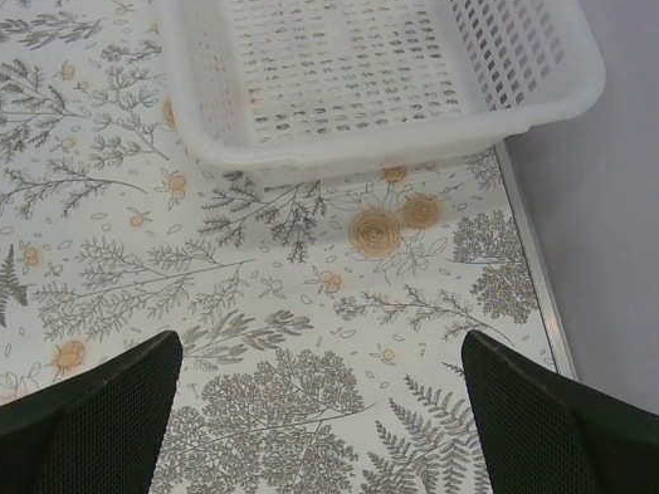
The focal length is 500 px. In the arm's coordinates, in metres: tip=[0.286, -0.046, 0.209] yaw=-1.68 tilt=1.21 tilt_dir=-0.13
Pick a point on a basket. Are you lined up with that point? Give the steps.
Basket: at (308, 74)
Where the gripper would land if lowered vertically: (309, 402)
Gap right in the image ≈ -0.003 m
Gap up in the image ≈ 0.267 m
Image right, in the arm's axes = (cos(yaw), sin(yaw)) = (cos(-1.68), sin(-1.68)) = (-0.109, -0.994)
Image up, in the arm's axes = (-sin(yaw), cos(yaw)) = (0.994, -0.109)
Move = gap right × image right + gap up × image up = -0.003 × (-0.109, -0.994) + 0.267 × (0.994, -0.109) = (0.266, -0.026) m
New position = tip + move = (0.286, -0.046) + (0.266, -0.026) = (0.552, -0.072) m
Distance to move = √(0.266² + (-0.026)²) = 0.267 m
Lined up (within 0.02 m)? 0.267 ≥ 0.02, so no
